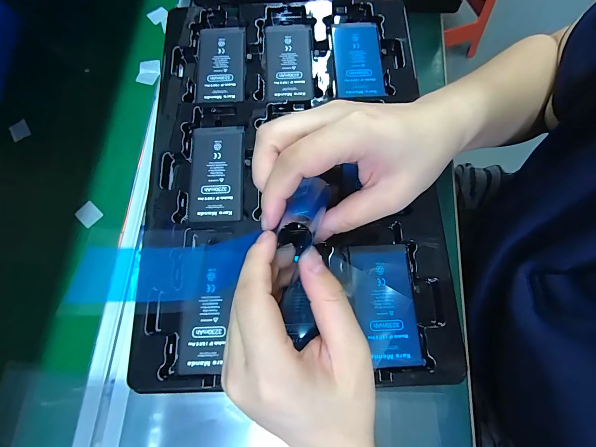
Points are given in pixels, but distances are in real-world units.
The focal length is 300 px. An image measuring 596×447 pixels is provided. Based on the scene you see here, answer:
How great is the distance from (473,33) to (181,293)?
136.9cm

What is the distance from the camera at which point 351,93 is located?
271mm

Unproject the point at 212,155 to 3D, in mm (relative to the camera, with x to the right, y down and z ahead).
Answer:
(-72, -57, 255)

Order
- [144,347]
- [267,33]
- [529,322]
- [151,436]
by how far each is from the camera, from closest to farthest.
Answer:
[144,347]
[529,322]
[151,436]
[267,33]

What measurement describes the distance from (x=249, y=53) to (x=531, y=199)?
27.7 centimetres

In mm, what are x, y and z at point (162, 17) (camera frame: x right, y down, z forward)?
(-175, -265, 392)

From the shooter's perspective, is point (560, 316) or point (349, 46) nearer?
point (560, 316)

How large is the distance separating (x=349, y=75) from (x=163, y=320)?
0.839ft

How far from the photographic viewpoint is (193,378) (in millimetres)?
206

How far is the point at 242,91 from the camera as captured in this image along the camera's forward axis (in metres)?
0.270

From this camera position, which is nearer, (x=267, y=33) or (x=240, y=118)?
(x=240, y=118)

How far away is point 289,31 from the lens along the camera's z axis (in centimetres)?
28.8

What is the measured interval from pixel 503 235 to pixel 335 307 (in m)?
0.208

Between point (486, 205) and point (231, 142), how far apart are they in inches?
11.82

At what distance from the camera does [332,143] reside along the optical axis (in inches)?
6.15

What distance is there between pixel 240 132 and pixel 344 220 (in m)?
0.128

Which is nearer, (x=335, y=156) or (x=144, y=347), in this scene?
(x=335, y=156)

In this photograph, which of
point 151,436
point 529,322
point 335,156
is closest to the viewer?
point 335,156

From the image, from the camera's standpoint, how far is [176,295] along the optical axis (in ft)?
0.733

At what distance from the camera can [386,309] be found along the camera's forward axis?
0.718 feet

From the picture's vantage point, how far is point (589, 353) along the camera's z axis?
19.4 centimetres

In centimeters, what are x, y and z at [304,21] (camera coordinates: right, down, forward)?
(0.6, -19.4, 29.2)

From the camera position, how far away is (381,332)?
0.214m
